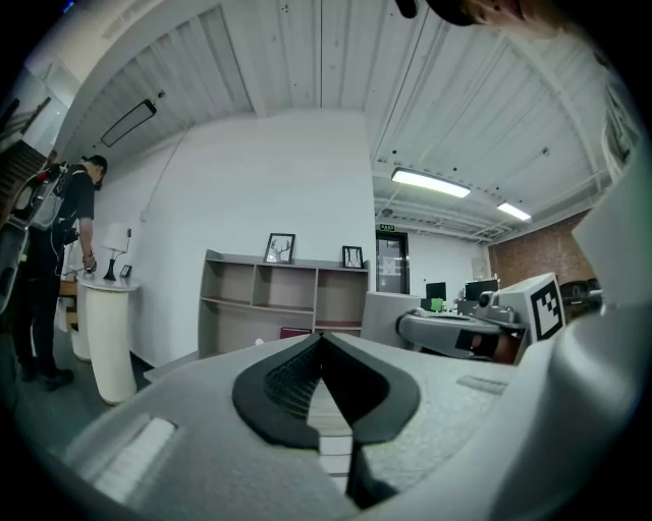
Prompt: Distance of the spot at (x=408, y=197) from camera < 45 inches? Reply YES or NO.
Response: NO

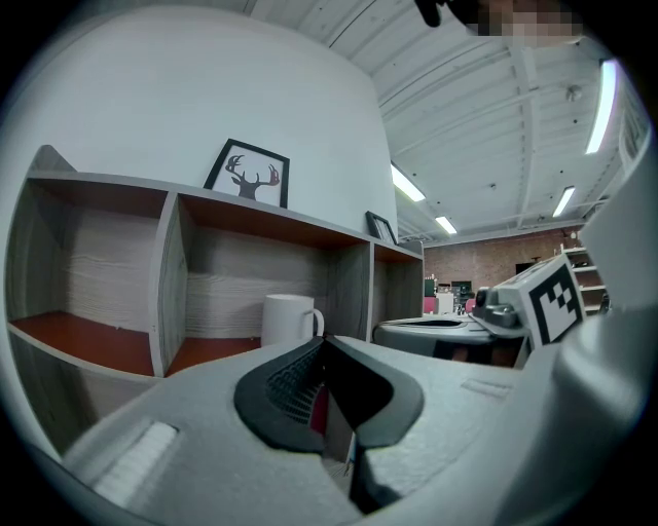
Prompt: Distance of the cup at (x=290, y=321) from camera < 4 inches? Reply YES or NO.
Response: NO

